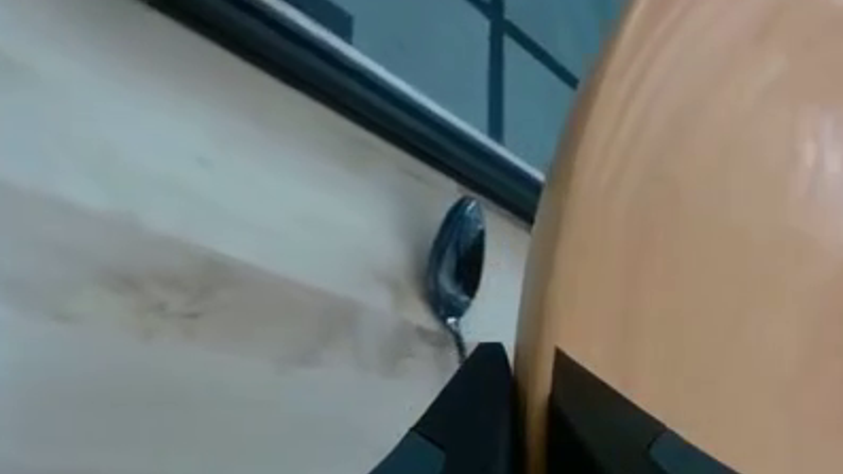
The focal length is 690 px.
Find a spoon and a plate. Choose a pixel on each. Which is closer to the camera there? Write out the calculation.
Spoon: pixel (455, 264), depth ≈ 36.3 cm
Plate: pixel (829, 230), depth ≈ 14.5 cm
Depths: 14.5 < 36.3
Closer to the camera: plate
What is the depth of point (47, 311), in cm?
22.9
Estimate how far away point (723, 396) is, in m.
0.136
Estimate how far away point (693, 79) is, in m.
0.121
